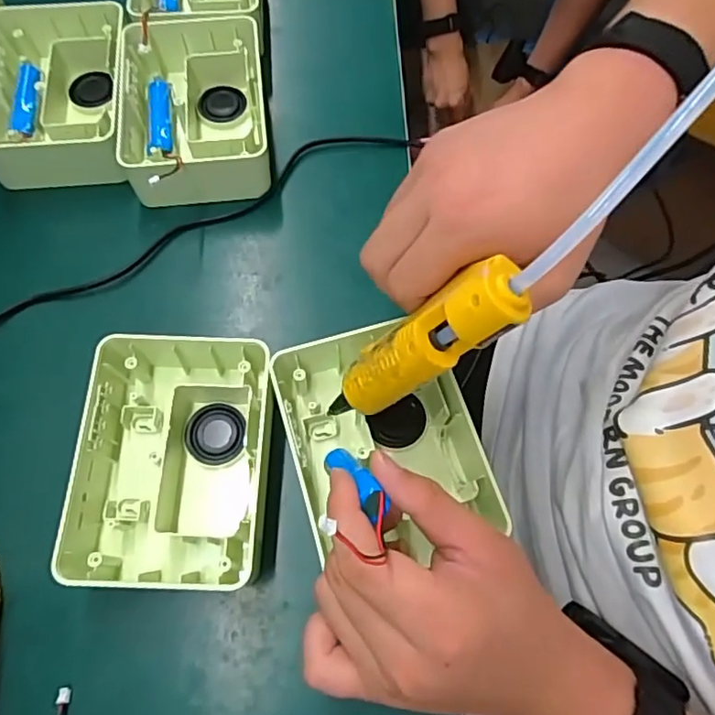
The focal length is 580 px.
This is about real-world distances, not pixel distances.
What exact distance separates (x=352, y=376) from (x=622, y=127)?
0.595 ft

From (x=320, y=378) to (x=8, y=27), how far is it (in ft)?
1.240

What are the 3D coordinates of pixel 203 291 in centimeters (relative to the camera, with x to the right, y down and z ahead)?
(-11.1, -4.8, 41.4)

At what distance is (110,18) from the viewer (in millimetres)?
457

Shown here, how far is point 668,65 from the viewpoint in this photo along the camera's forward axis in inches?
11.13

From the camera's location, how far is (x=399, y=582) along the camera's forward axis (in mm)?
248

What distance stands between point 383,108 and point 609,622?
1.794 ft

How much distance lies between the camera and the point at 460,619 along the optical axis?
0.799 ft

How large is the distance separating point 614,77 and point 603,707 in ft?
0.982

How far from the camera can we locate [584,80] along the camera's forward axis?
11.53 inches

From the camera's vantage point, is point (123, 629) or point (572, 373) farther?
point (572, 373)

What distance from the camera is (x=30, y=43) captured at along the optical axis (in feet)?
1.512

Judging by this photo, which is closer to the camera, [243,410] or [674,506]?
[674,506]

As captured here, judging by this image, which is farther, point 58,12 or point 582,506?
point 58,12

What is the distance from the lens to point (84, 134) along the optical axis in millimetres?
418

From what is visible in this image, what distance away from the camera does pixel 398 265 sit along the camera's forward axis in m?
0.302

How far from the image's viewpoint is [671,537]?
1.023 feet

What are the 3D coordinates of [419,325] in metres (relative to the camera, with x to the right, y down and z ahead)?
(0.030, -0.016, 0.284)

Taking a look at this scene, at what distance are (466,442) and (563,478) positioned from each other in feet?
0.238

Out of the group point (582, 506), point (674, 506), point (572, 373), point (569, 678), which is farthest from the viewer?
point (572, 373)

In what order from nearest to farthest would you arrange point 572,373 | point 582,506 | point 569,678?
point 569,678 < point 582,506 < point 572,373

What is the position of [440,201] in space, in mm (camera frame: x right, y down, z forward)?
(40, -76, 279)

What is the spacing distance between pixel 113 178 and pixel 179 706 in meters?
0.361
